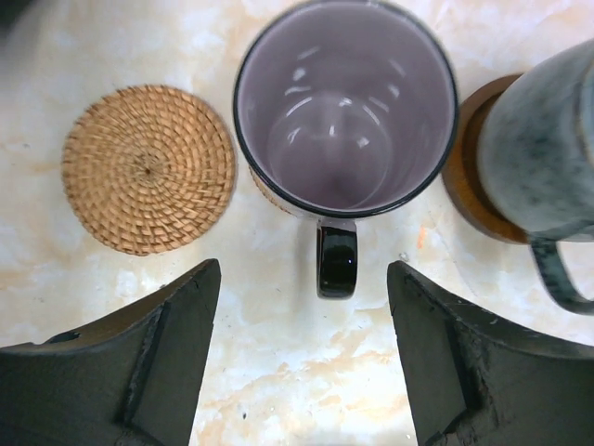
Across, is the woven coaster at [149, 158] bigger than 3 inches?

yes

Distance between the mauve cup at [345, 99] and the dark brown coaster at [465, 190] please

3.6 inches

